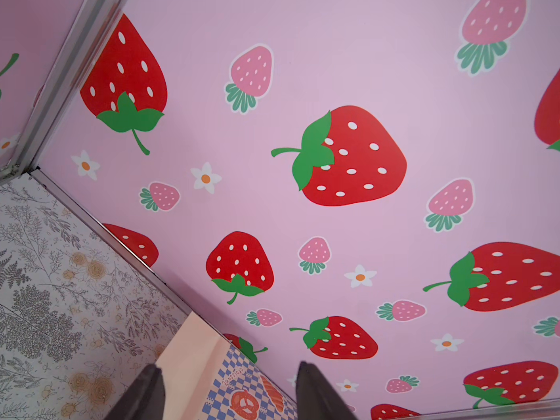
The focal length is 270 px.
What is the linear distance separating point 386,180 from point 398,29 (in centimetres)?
20.1

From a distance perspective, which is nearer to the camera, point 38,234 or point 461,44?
point 461,44

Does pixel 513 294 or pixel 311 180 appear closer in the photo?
pixel 311 180

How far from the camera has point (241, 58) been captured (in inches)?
15.80

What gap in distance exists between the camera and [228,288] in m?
0.635

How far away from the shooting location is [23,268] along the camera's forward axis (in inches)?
15.54

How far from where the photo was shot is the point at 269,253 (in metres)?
0.576

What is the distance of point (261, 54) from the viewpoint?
1.306ft

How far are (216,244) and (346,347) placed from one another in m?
0.415

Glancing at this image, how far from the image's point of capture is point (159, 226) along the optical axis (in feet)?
1.851

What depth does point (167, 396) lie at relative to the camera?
36.8cm

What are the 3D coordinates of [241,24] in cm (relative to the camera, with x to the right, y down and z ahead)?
(-5.8, -24.3, 38.1)

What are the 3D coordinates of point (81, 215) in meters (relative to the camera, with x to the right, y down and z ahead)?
(-0.446, 0.011, 0.529)

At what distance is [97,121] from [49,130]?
0.106 m

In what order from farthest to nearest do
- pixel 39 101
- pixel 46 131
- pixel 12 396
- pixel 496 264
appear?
pixel 496 264 → pixel 46 131 → pixel 39 101 → pixel 12 396

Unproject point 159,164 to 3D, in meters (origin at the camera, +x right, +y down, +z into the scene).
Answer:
(-0.239, -0.083, 0.493)

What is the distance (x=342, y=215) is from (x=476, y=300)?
315 mm

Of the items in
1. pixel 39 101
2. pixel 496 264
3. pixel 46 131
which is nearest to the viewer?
pixel 39 101

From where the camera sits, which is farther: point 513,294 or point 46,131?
point 513,294

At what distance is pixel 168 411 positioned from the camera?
36.1 cm

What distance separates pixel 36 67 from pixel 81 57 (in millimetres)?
66

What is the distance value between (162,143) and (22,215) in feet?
0.979

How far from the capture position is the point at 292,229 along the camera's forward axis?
1.779ft
